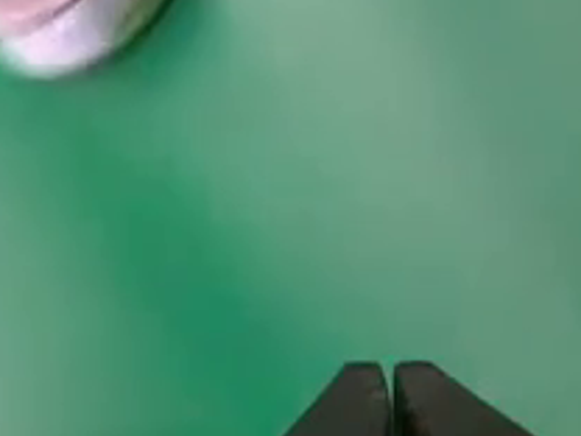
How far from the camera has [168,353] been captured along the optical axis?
270 mm

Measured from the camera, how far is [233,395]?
0.253 metres

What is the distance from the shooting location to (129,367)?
273 millimetres

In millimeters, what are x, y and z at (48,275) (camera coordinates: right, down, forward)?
(-82, 20, 308)

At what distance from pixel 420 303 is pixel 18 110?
0.638ft

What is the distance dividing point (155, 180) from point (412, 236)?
0.098 m

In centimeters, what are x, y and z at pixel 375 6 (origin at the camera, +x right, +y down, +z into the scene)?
(2.8, -6.9, 29.8)

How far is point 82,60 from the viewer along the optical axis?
345 millimetres

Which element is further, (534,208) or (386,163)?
(386,163)

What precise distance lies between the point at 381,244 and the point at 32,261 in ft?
0.425

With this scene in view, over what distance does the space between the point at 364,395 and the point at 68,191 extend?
24.7cm

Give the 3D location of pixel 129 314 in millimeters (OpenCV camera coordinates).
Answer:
(-50, 30, 284)

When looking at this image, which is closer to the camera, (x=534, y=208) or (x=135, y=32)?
(x=534, y=208)

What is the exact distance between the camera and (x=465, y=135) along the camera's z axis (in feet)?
0.850

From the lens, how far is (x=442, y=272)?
9.53 inches

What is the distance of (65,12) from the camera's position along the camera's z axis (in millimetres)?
328

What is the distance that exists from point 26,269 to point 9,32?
9.2 centimetres

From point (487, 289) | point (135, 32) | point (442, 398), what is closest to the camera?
point (442, 398)

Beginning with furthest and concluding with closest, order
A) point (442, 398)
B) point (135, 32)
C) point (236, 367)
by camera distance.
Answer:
point (135, 32) → point (236, 367) → point (442, 398)

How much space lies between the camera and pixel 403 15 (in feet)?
0.956

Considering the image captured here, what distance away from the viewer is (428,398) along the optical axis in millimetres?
92
